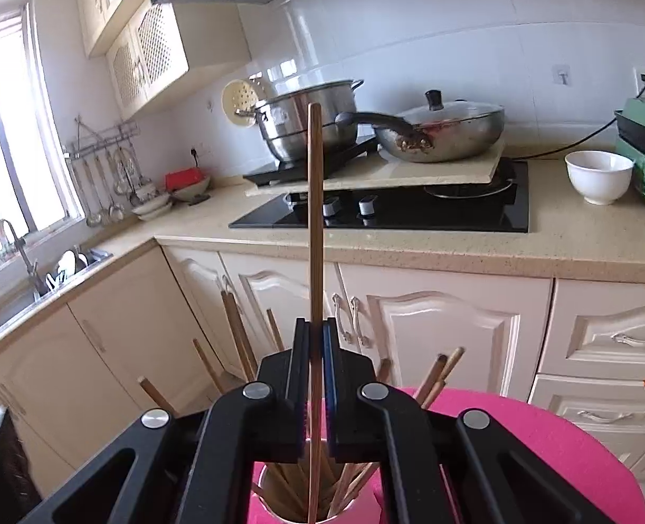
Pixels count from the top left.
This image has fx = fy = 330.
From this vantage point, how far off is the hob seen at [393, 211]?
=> About 67.2 cm
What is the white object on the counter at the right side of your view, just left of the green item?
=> bowl
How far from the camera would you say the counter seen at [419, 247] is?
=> About 52.1 cm
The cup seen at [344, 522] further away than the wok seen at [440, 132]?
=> No
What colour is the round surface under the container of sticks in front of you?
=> bright pink
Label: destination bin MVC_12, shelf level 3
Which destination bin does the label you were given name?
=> MVC_12
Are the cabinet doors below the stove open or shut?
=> shut
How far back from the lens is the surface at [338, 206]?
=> About 73.5 cm
